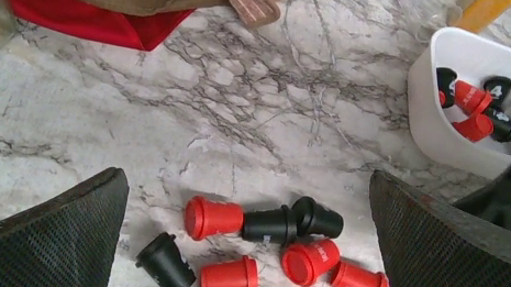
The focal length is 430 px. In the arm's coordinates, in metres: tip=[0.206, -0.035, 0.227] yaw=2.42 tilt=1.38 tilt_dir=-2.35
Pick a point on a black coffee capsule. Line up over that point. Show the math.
Black coffee capsule: pixel (162, 261)
Going straight down, the gripper lands at: (160, 271)
Error right in the picture ≈ 0.000 m
Error up in the picture ≈ 0.006 m
Picture right, in the arm's axes = (cos(yaw), sin(yaw)) = (cos(2.42), sin(2.42)) = (-0.751, 0.661)
Picture up, in the arm's axes = (-sin(yaw), cos(yaw)) = (-0.661, -0.751)
Move = error right · picture right + error up · picture up = 0.000 · (-0.751, 0.661) + 0.006 · (-0.661, -0.751) = (-0.004, -0.005) m
Goal = tip + move = (0.206, -0.035) + (-0.004, -0.005) = (0.202, -0.040) m
Length of the move = √((-0.004)² + (-0.005)²) = 0.006 m
Lined up to begin with (within 0.02 m)? 0.006 < 0.02, so yes
